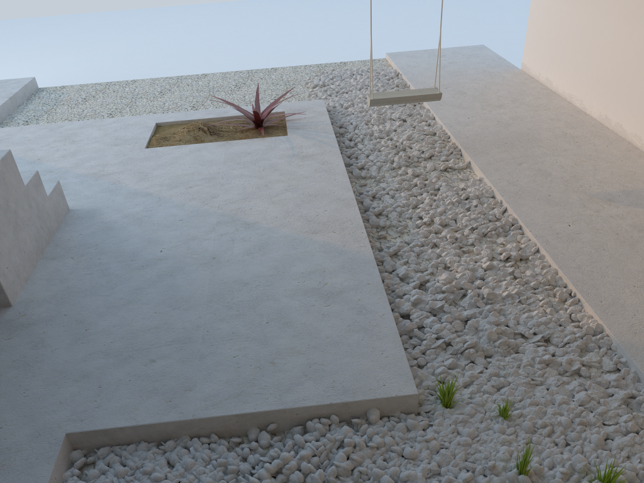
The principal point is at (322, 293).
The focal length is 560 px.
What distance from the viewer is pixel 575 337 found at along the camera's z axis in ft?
7.22

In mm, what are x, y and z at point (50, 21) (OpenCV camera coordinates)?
(-6446, -6482, 13188)

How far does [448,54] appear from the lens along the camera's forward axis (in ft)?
19.0

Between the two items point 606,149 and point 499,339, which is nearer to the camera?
point 499,339

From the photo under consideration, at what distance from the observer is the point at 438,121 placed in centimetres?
425

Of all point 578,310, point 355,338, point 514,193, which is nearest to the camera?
point 355,338

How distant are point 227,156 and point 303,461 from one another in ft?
8.20

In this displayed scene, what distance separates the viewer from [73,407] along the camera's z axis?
195cm

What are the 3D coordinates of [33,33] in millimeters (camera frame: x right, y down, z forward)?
(-6275, -5667, 12058)

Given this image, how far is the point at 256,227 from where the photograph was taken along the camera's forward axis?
2916 mm

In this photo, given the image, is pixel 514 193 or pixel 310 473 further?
pixel 514 193

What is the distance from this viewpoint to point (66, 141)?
13.6 ft

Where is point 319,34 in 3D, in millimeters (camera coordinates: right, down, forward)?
(-41, -4790, 10240)

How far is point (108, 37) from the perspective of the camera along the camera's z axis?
1117 centimetres

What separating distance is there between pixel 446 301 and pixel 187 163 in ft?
6.85

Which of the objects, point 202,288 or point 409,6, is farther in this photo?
point 409,6

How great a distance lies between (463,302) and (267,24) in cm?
1053

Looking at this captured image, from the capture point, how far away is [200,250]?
2757 mm

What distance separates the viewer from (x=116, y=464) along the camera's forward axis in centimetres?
183

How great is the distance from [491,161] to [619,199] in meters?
0.82

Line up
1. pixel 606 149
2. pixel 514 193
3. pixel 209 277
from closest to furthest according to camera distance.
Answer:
pixel 209 277, pixel 514 193, pixel 606 149

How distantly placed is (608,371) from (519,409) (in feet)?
1.42

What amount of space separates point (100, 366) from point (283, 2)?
13.5 meters
